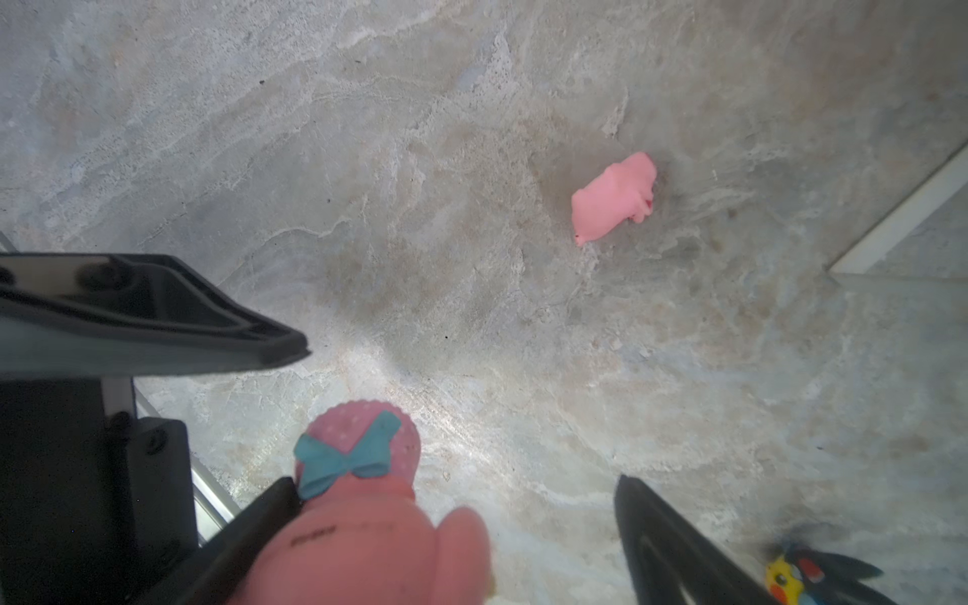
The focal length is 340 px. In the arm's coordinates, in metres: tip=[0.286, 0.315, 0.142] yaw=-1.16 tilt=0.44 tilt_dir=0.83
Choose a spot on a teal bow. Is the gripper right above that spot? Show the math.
Teal bow: pixel (373, 456)
Spot straight below the gripper: (464, 496)
Error right in the picture ≈ -0.021 m
Error up in the picture ≈ 0.015 m
Picture right, in the arm's axes = (cos(yaw), sin(yaw)) = (cos(-1.16), sin(-1.16)) = (0.399, -0.917)
Picture up, in the arm's axes = (-sin(yaw), cos(yaw)) = (0.917, 0.399)
Move = error right × picture right + error up × picture up = -0.021 × (0.399, -0.917) + 0.015 × (0.917, 0.399) = (0.005, 0.025) m
New position = tip + move = (0.286, 0.315) + (0.005, 0.025) = (0.291, 0.340) m
Length of the move = √(0.005² + 0.025²) = 0.025 m
Lined up (within 0.02 m)? 0.025 ≥ 0.02, so no
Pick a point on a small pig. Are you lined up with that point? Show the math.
Small pig: pixel (614, 197)
Spot straight below the gripper: (464, 496)
Error right in the picture ≈ 0.058 m
Error up in the picture ≈ 0.097 m
Picture right, in the arm's axes = (cos(yaw), sin(yaw)) = (cos(-1.16), sin(-1.16)) = (0.399, -0.917)
Picture up, in the arm's axes = (-sin(yaw), cos(yaw)) = (0.917, 0.399)
Move = error right × picture right + error up × picture up = 0.058 × (0.399, -0.917) + 0.097 × (0.917, 0.399) = (0.112, -0.014) m
New position = tip + move = (0.286, 0.315) + (0.112, -0.014) = (0.398, 0.301) m
Length of the move = √(0.112² + (-0.014)²) = 0.113 m
Lined up (within 0.02 m)? 0.113 ≥ 0.02, so no
